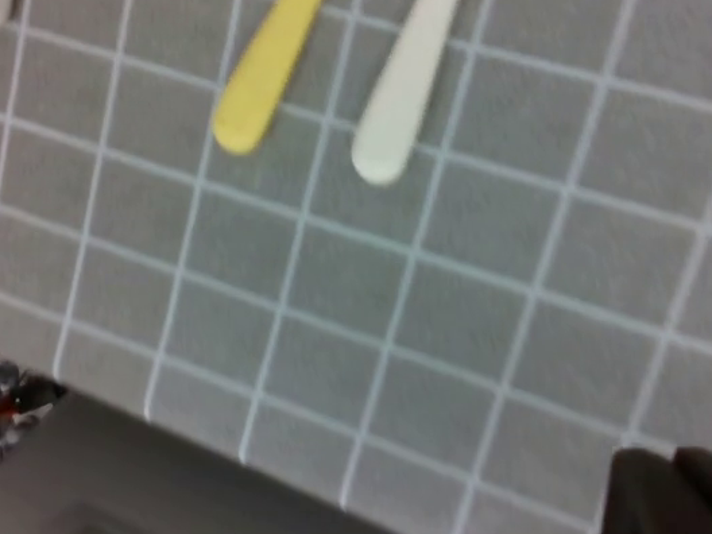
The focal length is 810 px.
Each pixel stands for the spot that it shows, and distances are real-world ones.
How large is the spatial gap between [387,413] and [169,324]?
10.5cm

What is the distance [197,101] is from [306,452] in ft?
0.520

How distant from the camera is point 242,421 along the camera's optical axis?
1.181 ft

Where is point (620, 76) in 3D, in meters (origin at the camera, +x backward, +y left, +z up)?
(-0.312, -0.099, 0.072)

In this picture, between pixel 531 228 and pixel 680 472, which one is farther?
pixel 531 228

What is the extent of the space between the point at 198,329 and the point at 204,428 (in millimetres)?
46

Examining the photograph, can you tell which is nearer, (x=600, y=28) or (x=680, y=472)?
(x=680, y=472)

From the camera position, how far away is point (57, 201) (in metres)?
0.365

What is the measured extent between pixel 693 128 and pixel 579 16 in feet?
0.196

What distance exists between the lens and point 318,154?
0.333m

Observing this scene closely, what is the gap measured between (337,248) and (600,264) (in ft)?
0.341

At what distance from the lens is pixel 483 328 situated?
32.9cm

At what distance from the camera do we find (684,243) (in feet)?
1.016

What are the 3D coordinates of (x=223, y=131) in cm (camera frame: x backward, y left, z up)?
(-33.6, 5.5, 5.6)

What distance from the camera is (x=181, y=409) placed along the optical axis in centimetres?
36.6

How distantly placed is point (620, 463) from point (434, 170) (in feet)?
0.732

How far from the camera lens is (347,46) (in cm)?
32.5

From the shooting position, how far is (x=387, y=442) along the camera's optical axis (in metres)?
0.345

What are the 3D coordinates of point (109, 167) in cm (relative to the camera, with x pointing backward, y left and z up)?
(-35.6, 10.8, 4.4)

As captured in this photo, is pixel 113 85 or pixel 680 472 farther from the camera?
pixel 113 85

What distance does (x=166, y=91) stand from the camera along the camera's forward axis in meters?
0.346
